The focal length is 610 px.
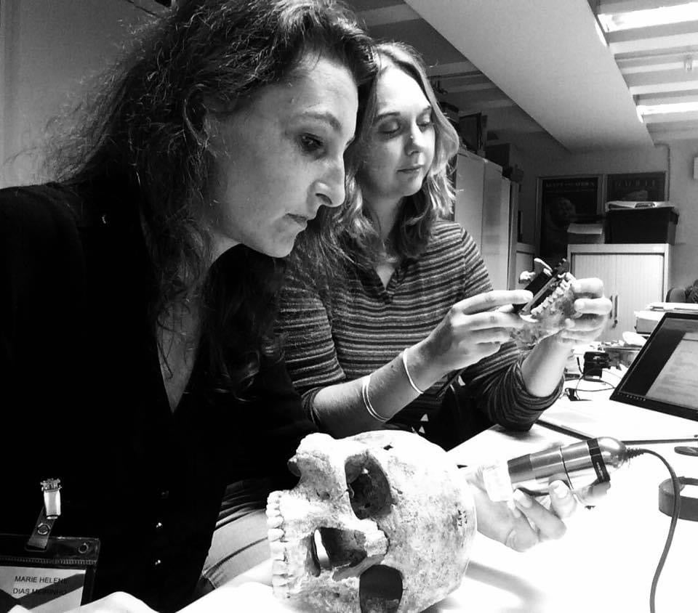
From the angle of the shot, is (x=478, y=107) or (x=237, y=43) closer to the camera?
(x=237, y=43)

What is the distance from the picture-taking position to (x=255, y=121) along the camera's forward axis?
30.9 inches

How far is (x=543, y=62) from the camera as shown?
11.9 ft

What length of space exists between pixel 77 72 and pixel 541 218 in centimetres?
521

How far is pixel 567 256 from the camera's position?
5.79 meters

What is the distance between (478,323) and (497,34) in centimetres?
270

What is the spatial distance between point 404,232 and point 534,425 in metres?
0.54

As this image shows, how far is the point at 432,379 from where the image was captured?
1.12 m

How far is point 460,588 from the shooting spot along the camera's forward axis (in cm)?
64

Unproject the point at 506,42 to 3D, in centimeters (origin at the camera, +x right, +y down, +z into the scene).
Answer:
(87, -146, 335)

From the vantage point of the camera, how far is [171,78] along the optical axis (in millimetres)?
827

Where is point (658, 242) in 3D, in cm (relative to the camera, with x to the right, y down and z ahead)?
(269, -56, 529)

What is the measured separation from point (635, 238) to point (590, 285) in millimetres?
4796

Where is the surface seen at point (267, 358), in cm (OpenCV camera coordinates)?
(-14, 9, 102)

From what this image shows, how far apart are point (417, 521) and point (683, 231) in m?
6.15

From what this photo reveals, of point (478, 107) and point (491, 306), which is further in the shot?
point (478, 107)

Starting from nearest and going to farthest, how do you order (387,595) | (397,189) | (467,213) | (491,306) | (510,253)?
(387,595)
(491,306)
(397,189)
(467,213)
(510,253)

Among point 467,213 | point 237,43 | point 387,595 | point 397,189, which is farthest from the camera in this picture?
point 467,213

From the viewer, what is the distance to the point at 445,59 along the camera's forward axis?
4215 millimetres

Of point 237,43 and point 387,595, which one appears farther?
point 237,43

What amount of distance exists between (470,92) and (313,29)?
4446mm

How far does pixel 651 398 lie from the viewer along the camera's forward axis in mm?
1309

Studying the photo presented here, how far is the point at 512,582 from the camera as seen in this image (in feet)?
2.12
